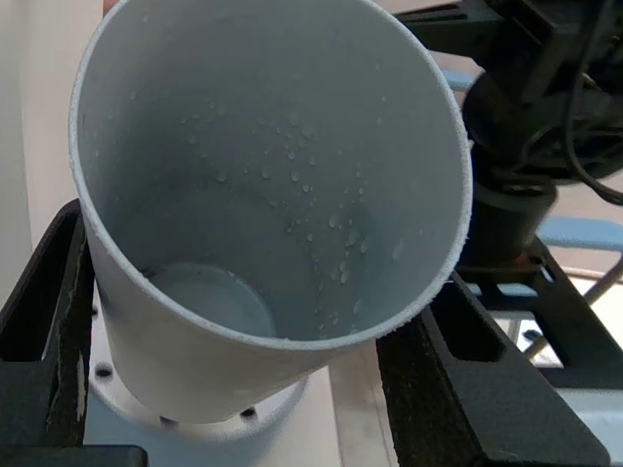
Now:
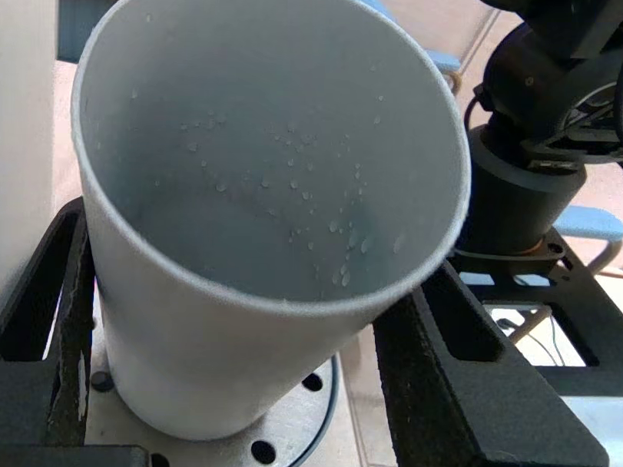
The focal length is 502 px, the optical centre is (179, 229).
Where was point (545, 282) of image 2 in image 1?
[528, 290]
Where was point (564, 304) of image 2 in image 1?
[543, 310]
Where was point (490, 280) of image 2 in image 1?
[478, 289]
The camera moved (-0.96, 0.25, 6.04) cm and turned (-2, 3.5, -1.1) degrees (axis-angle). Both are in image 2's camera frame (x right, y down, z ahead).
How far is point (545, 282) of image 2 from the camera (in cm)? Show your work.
In image 1: (528, 290)
Lens distortion: small
Without the rotation = (528, 290) rotated by (2, -3.5, 1.1) degrees = (482, 276)
Disparity in x = 482 - 545 = -63 px
Pixels from centre = 482 - 179 = 303 px
Depth = (focal length * move right - pixels from centre * move ahead) / disparity = (502 * (-0.96) - 303 * 6.04) / (-63) = (-481.92 - 1830.12) / (-63) = -2312.04 / (-63) = 36.7 cm
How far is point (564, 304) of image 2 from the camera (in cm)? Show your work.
In image 1: (543, 310)
Lens distortion: small
Without the rotation = (543, 310) rotated by (2, -3.5, 1.1) degrees = (495, 296)
Disparity in x = 495 - 564 = -69 px
Pixels from centre = 495 - 179 = 316 px
Depth = (focal length * move right - pixels from centre * move ahead) / disparity = (502 * (-0.96) - 316 * 6.04) / (-69) = (-481.92 - 1908.64) / (-69) = -2390.56 / (-69) = 34.6 cm
